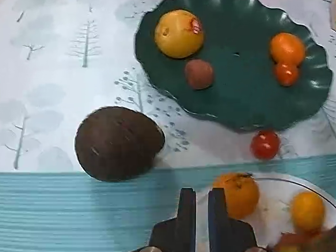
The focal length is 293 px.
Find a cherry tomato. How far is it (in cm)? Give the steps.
Position in the image: (265, 144)
Opposite edges: (265, 130), (265, 159)
Span in the image = 159 - 130 = 29 px
Actual span ≈ 2.7 cm
Depth = focal length * actual span / span in the image = 293 * 2.7 / 29 = 27.3 cm
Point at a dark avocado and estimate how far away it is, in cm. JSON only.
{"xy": [118, 143], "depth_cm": 19.9}
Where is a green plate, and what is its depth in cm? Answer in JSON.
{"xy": [236, 106], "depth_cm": 30.1}
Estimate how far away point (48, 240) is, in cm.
20.3
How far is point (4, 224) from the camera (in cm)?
20.1
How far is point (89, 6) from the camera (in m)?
0.39
